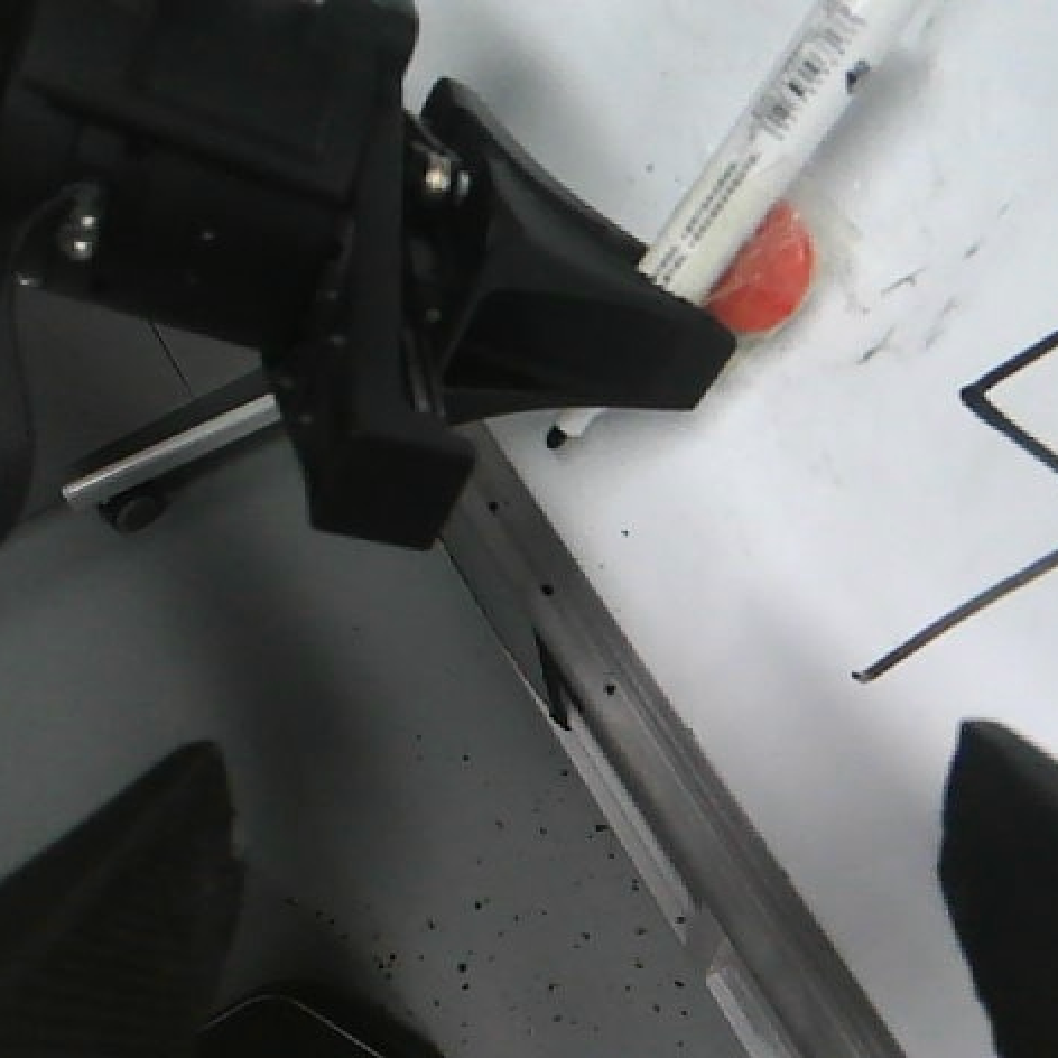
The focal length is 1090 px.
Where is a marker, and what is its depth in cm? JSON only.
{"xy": [846, 39], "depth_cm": 21.9}
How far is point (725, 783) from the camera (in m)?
0.26
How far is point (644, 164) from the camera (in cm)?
27.8
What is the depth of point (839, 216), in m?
0.24
